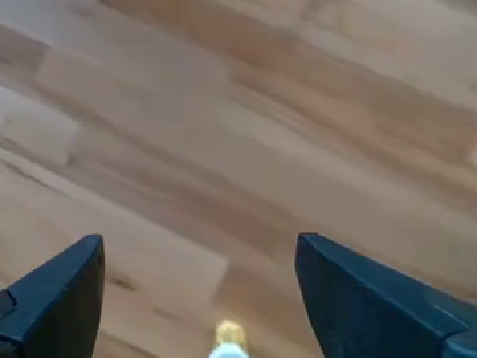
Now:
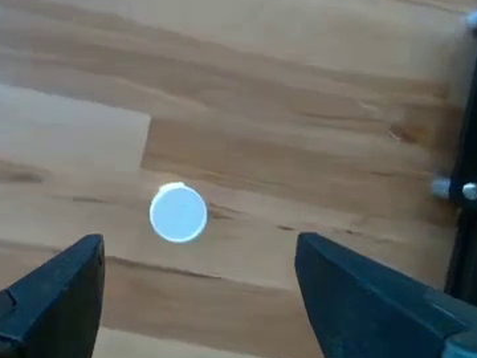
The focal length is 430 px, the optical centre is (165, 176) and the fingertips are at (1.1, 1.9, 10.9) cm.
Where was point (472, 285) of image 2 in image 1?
out of view
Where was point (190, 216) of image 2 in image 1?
out of view
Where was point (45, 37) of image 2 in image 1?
[161, 178]
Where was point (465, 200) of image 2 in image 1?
out of view
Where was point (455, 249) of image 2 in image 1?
out of view
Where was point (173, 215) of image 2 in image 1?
out of view
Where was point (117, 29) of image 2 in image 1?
[220, 185]
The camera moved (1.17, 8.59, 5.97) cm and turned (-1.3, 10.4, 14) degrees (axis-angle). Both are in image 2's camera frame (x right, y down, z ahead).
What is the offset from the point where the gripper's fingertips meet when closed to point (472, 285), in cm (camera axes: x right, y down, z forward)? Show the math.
In image 1: out of view, so can't triangulate
Depth by eye ≈ 24.9 cm
Right of the camera ≈ 18.0 cm
Down from the camera ≈ 6.4 cm
From the fingertips = (right, down, depth) - fingertips = (18.0, 6.4, 24.9) - (1.1, 1.9, 10.9) = (16.9, 4.5, 14.0) cm
Would closing now pinch that exact spot? no
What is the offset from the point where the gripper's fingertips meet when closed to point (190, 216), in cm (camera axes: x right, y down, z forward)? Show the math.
In image 1: out of view, so can't triangulate
Depth by eye ≈ 20.1 cm
Right of the camera = (x - centre x) · depth / focal length = (190 - 165) · 20.1 / 430 = 1.2 cm
Down from the camera = (y - centre y) · depth / focal length = (216 - 176) · 20.1 / 430 = 1.9 cm
From the fingertips = (right, down, depth) - fingertips = (1.2, 1.9, 20.1) - (1.1, 1.9, 10.9) = (0.1, 0.0, 9.2) cm
Would closing now pinch that exact spot? no
